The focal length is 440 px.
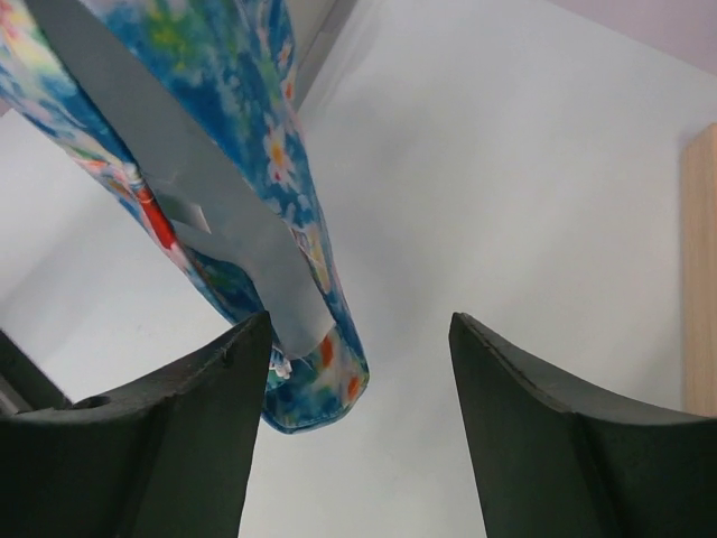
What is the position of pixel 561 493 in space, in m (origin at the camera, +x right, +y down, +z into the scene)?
(0.032, 0.036, 0.066)

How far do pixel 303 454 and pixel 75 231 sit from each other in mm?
364

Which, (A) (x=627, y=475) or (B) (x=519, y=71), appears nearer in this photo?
(A) (x=627, y=475)

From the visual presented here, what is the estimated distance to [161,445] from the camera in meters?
0.070

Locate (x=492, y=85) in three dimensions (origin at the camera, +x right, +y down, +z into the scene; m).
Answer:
(0.156, -0.209, 0.508)

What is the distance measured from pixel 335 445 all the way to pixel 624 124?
0.458 meters

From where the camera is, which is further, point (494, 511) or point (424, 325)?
point (424, 325)

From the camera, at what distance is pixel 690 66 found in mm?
492

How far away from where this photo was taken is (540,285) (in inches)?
16.94

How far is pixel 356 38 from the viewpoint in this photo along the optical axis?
550 mm

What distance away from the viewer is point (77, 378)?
0.447 metres

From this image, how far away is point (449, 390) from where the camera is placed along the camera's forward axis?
406 mm

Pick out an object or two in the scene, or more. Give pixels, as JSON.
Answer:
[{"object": "grey strip", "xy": [169, 147]}]

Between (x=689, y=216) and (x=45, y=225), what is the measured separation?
702 millimetres

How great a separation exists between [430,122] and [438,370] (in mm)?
277

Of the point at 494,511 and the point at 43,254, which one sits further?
the point at 43,254

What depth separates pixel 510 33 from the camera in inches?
20.86

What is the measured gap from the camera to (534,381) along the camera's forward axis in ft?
0.279
